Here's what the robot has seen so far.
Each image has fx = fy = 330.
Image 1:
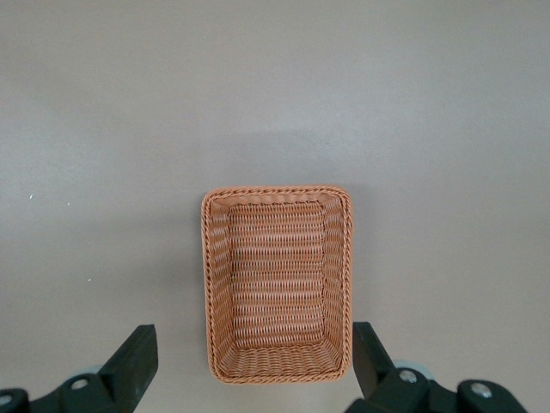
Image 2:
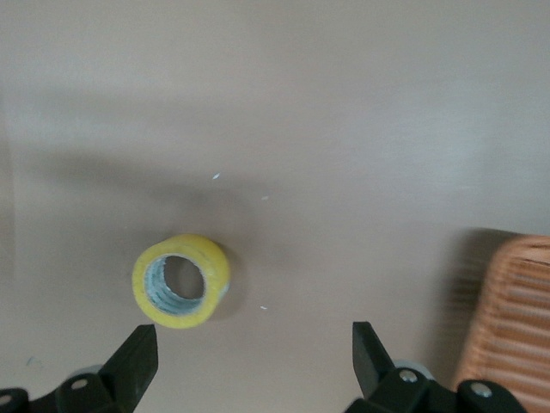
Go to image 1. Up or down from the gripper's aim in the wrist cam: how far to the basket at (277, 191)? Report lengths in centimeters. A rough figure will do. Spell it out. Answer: up four centimetres
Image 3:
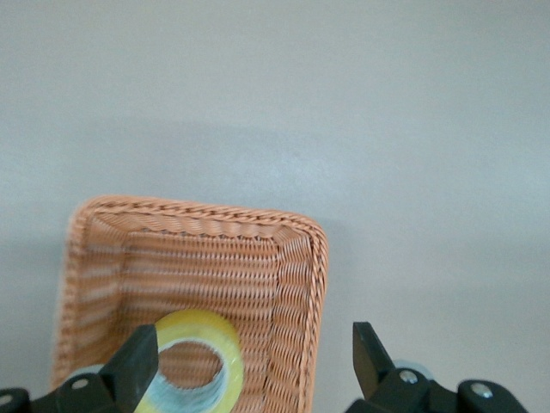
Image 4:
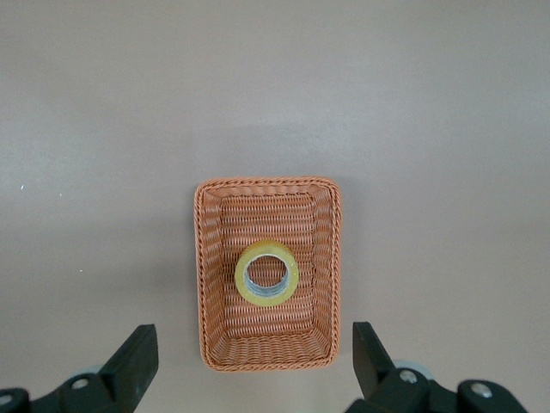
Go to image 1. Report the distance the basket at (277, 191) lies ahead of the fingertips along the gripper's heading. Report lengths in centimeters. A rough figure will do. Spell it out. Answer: thirty-eight centimetres
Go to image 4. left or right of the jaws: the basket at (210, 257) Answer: left
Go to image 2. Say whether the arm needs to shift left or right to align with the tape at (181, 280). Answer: left
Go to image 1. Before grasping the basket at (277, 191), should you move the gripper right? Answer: yep
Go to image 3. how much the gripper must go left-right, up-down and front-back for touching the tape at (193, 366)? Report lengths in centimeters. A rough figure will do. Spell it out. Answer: left eight centimetres / down fourteen centimetres / forward nineteen centimetres
